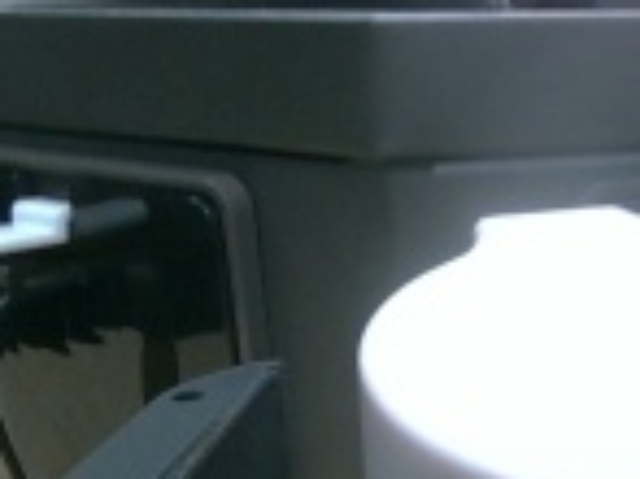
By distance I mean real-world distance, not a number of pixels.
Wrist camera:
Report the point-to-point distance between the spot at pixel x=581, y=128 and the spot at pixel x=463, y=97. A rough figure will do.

Approximately 26 millimeters

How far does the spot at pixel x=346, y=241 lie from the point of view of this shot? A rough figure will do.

Approximately 131 millimeters

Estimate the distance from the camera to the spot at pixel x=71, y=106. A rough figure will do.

Approximately 172 millimeters

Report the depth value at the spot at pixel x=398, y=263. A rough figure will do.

Approximately 125 millimeters

